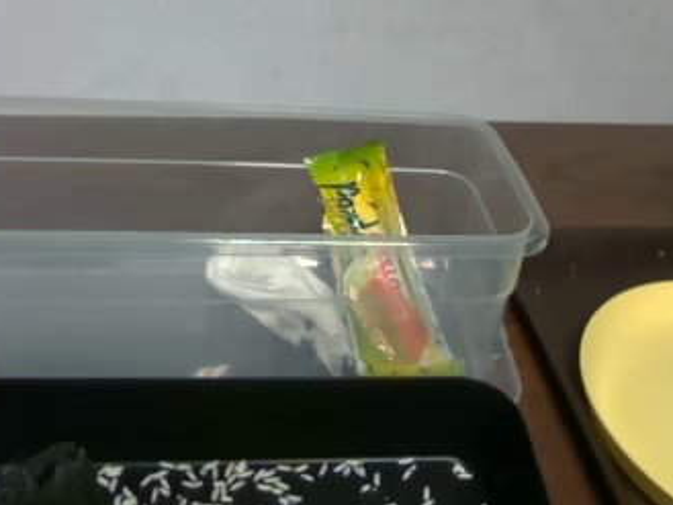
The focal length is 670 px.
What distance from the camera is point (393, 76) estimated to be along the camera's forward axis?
0.59 m

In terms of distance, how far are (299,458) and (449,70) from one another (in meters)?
0.41

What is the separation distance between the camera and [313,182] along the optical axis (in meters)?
0.35

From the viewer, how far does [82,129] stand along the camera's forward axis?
0.36 meters

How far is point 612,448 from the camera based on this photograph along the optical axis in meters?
0.29

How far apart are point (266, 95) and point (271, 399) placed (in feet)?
1.22

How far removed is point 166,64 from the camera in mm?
571

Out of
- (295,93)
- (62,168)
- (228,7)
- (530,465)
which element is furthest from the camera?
(295,93)

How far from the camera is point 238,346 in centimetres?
28.5

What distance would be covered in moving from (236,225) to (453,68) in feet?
0.97

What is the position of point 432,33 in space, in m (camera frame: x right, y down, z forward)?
(0.084, -0.191, 0.571)

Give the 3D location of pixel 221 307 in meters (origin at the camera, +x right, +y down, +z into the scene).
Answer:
(-0.045, 0.022, 0.273)

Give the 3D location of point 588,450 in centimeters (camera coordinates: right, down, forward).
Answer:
(11.5, 9.1, 29.6)

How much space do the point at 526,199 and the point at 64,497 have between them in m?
0.23

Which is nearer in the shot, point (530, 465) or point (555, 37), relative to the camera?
point (530, 465)

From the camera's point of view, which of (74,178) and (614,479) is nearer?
(614,479)

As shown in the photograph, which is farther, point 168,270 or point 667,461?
point 667,461

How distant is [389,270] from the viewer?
266mm

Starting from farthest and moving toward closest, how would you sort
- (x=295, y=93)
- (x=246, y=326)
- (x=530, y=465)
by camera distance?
(x=295, y=93), (x=246, y=326), (x=530, y=465)

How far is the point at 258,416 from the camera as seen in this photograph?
0.925 ft

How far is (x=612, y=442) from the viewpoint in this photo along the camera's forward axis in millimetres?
286

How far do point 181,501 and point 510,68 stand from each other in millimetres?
472

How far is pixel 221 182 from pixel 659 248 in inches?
11.62
